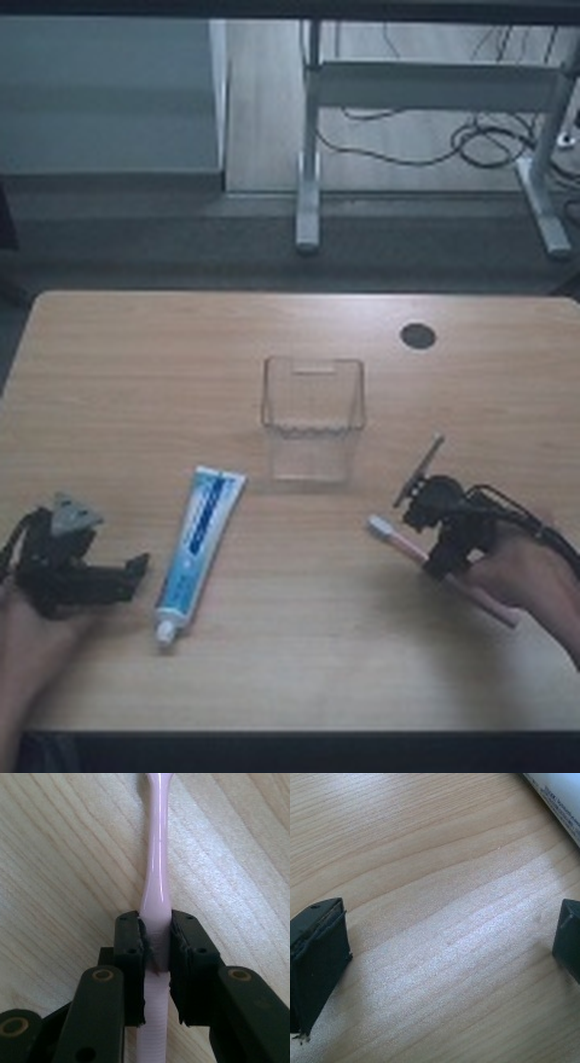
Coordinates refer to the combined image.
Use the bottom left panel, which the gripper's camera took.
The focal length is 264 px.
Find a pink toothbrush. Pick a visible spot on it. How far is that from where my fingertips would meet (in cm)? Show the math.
Where the fingertips would meet: pixel (152, 933), depth ≈ 11.2 cm
Pink toothbrush: pixel (156, 888), depth ≈ 9.1 cm
Forward = object depth − fingertip depth = 9.1 − 11.2 = -2.1 cm
Right of the fingertips ≈ 0.0 cm
Down from the fingertips ≈ -1.7 cm
Distance = √(forward² + right² + down²) = √((-2.1)² + 0.0² + (-1.7)²) = 2.7 cm
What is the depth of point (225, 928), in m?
0.112
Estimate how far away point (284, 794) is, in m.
0.102
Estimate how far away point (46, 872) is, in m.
0.107
